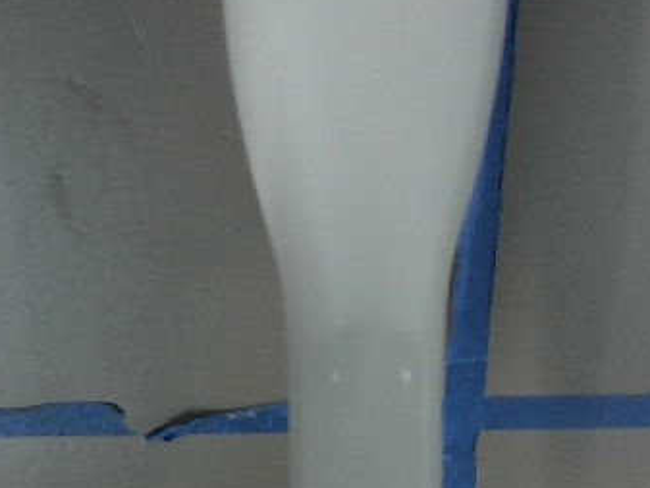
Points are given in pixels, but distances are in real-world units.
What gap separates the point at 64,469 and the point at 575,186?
143mm

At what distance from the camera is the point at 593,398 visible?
22.1 cm

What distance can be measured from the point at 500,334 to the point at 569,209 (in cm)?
3.4

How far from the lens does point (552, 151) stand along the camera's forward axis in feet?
0.644

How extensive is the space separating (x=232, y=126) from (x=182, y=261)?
3.4cm

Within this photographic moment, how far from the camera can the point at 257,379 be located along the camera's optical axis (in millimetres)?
216

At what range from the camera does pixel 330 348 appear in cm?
13.9

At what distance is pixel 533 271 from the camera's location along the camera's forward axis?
0.207 m

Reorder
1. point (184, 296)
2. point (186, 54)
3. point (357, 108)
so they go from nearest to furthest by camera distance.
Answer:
point (357, 108) → point (186, 54) → point (184, 296)

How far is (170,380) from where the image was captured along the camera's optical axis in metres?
0.215

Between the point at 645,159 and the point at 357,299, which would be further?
the point at 645,159

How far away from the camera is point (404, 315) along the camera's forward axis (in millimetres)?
139

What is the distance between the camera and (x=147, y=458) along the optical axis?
0.735 feet

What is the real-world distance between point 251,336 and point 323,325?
7.5 centimetres

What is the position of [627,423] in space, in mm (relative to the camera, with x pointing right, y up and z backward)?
(76, -45, -225)

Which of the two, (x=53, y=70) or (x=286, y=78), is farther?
(x=53, y=70)

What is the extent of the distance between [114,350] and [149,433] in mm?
25

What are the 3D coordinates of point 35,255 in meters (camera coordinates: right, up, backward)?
(-0.066, -0.003, -0.201)

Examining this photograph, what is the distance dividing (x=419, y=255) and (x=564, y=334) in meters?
0.089

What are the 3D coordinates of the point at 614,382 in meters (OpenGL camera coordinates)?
(0.071, -0.034, -0.220)

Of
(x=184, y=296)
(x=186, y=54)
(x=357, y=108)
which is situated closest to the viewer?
(x=357, y=108)

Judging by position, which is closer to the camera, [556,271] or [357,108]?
[357,108]

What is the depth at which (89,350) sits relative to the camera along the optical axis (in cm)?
21.1
